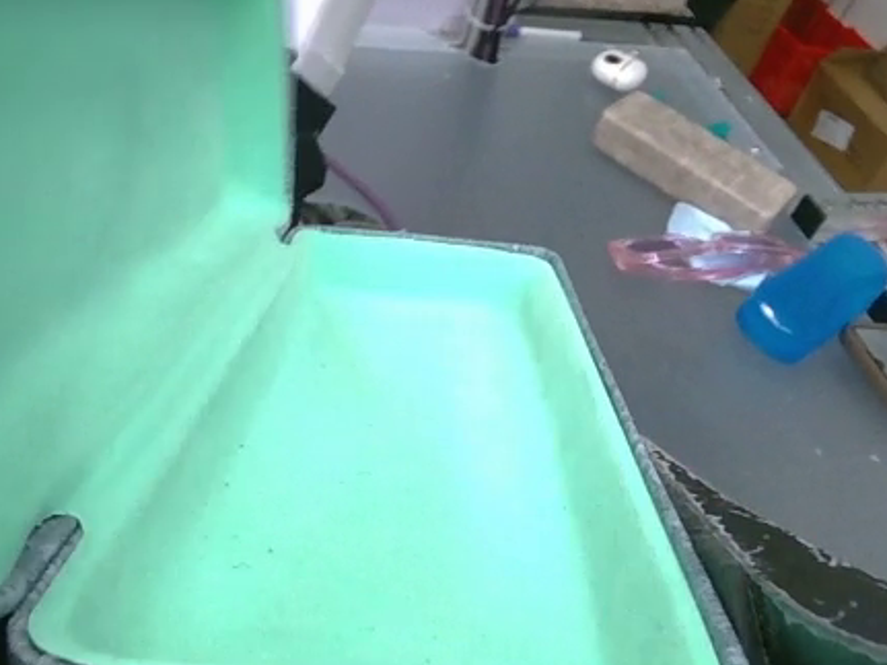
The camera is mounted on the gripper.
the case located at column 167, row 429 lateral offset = Left 3.3 centimetres
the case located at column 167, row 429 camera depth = 12.7 centimetres
